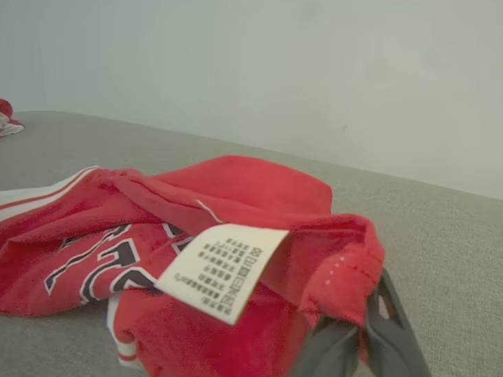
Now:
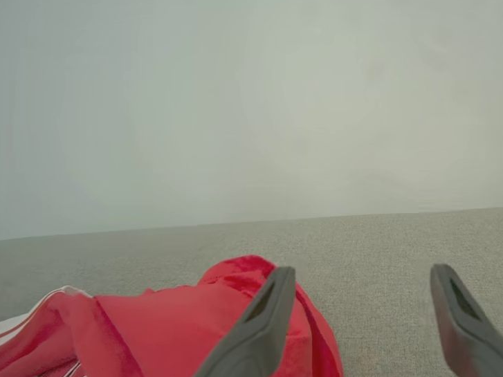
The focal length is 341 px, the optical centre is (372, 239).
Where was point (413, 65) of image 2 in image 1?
out of view
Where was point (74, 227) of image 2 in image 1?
[136, 115]
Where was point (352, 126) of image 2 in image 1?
[427, 82]
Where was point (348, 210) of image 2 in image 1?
[398, 170]
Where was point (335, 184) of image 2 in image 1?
[392, 139]
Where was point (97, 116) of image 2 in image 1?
[178, 10]
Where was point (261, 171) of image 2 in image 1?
[323, 107]
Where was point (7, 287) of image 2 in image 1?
[61, 157]
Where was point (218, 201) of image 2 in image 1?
[274, 126]
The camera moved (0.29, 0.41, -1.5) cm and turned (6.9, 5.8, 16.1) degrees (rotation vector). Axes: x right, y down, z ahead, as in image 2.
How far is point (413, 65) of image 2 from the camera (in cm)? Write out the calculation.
Same point in image 1: out of view, so can't triangulate
Depth ≈ 54.6 cm
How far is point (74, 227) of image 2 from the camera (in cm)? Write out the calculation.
Same point in image 1: (136, 115)
Lens distortion: too large to triangulate
Depth ≈ 69.8 cm
